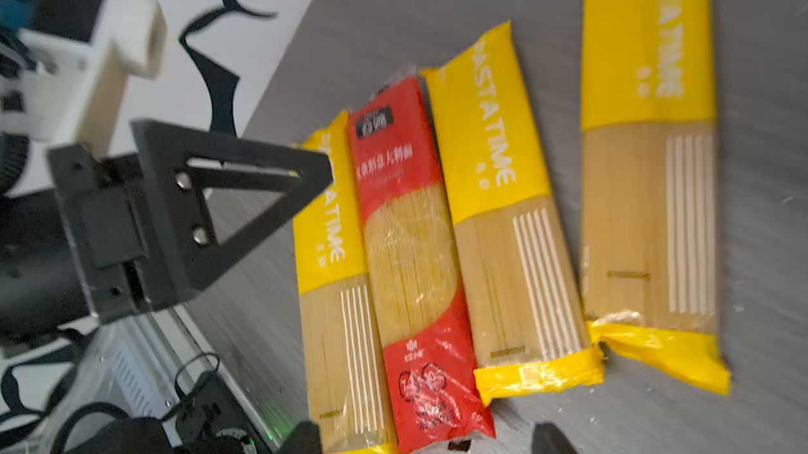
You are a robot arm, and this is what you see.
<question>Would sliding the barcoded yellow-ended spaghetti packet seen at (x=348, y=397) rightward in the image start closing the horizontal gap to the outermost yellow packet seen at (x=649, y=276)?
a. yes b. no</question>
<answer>a.</answer>
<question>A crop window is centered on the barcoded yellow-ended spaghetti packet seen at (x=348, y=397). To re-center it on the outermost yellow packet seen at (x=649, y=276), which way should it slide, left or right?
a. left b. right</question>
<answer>b.</answer>
